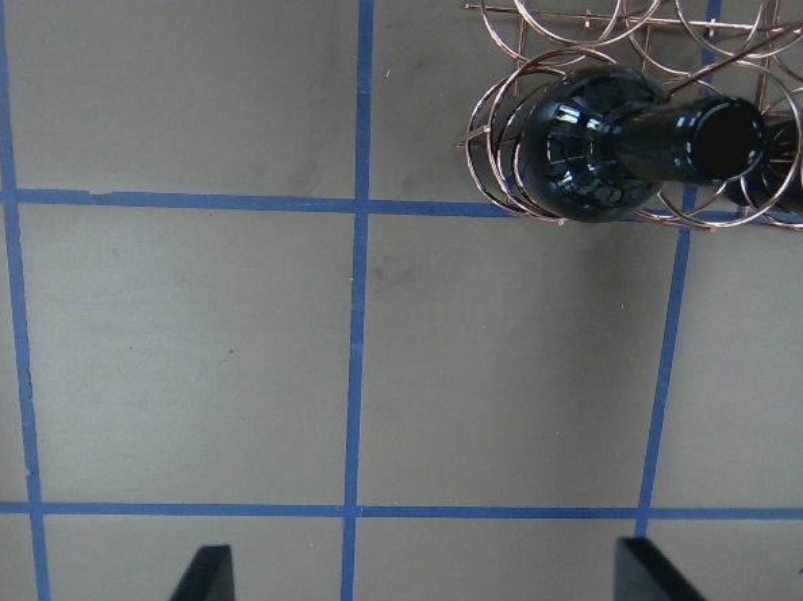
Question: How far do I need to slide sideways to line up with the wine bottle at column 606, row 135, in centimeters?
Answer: Right 8.4 centimeters.

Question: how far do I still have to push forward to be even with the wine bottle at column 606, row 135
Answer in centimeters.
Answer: About 11.0 centimeters.

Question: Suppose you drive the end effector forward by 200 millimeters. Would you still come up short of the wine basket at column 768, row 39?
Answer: Nope.

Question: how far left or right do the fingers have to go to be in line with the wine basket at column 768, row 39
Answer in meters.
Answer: Right 0.184 meters.

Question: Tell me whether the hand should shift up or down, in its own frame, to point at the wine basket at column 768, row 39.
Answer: Up.

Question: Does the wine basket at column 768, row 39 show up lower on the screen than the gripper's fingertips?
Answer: Nope.

